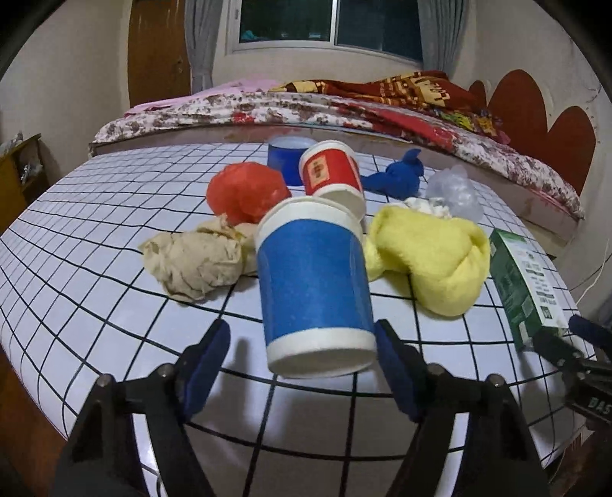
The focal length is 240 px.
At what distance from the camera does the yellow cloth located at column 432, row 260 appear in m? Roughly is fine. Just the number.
0.13
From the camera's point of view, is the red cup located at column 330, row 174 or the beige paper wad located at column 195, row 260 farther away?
red cup
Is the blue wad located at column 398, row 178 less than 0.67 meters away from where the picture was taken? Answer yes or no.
Yes.
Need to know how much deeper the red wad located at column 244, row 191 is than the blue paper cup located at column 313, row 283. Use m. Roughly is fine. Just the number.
0.06
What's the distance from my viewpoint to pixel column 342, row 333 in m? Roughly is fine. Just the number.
0.09
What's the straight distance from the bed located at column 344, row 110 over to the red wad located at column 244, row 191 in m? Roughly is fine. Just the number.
0.44
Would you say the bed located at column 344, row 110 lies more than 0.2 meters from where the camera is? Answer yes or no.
Yes.
